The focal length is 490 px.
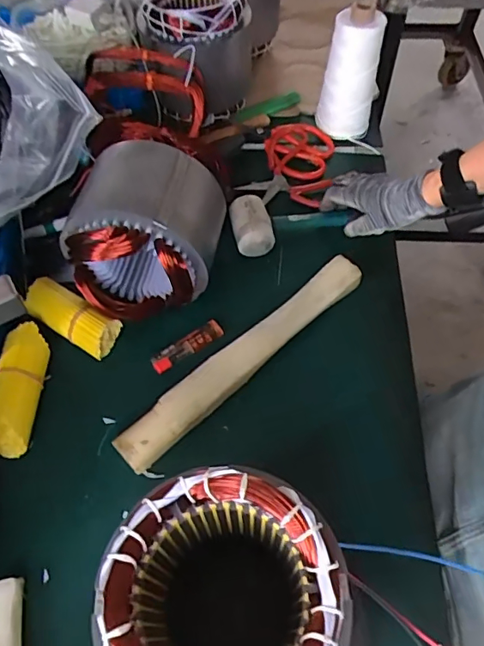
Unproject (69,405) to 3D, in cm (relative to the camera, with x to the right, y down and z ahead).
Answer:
(-18.1, 8.6, 51.9)

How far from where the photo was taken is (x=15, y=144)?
0.496m

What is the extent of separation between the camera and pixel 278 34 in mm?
876

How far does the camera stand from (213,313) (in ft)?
1.907

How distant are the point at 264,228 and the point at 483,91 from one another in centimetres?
193.6

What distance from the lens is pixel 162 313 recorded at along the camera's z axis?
1.844ft

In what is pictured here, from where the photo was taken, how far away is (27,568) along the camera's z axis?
43.8 centimetres

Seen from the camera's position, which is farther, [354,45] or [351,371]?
[354,45]

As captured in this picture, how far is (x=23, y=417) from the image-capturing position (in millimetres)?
486

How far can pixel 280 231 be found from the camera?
0.625m

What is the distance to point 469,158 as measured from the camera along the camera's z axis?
1.592ft

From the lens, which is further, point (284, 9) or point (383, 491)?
point (284, 9)

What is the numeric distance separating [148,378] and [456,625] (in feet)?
1.323

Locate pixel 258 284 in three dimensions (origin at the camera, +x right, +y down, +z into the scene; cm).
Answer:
(2.1, -4.8, 61.9)

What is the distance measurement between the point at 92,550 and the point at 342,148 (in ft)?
2.019

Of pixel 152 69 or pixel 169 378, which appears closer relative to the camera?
pixel 169 378

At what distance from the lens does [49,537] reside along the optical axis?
0.451 meters

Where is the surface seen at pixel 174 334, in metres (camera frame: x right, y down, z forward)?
(-0.077, 0.013, 0.568)

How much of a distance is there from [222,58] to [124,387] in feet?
1.599

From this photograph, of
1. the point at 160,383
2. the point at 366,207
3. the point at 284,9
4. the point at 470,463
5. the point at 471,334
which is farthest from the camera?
the point at 471,334

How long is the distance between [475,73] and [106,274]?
2104 mm

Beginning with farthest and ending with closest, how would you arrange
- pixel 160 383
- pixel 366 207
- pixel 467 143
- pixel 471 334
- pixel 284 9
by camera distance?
pixel 467 143
pixel 471 334
pixel 284 9
pixel 366 207
pixel 160 383

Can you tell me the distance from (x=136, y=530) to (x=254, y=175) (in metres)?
0.546
